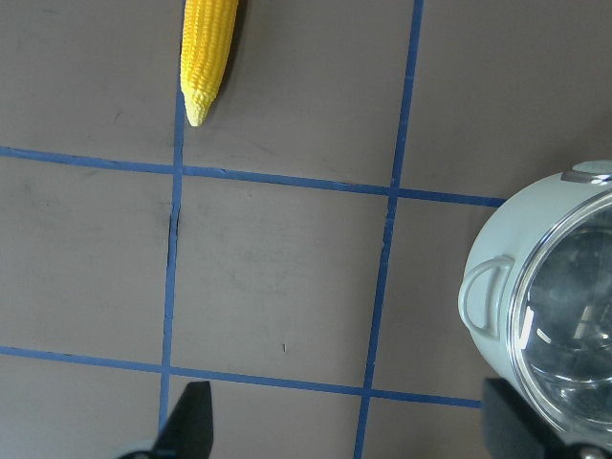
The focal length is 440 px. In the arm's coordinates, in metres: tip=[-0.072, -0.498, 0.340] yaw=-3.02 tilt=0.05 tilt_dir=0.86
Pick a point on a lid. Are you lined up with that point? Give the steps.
Lid: at (559, 334)
Where the gripper would land: (331, 239)
Offset right in the picture ≈ 0.232 m
Offset up in the picture ≈ -0.089 m
Picture right, in the arm's axes = (cos(yaw), sin(yaw)) = (cos(-3.02), sin(-3.02)) = (-0.993, -0.121)
Picture up, in the arm's axes = (-sin(yaw), cos(yaw)) = (0.121, -0.993)
Move = offset right * picture right + offset up * picture up = 0.232 * (-0.993, -0.121) + (-0.089) * (0.121, -0.993) = (-0.241, 0.060) m
Target = tip + move = (-0.072, -0.498) + (-0.241, 0.060) = (-0.313, -0.438) m
Distance to move = sqrt((-0.241)^2 + 0.060^2) = 0.248 m
Lined up (within 0.02 m)? 0.248 >= 0.02, so no
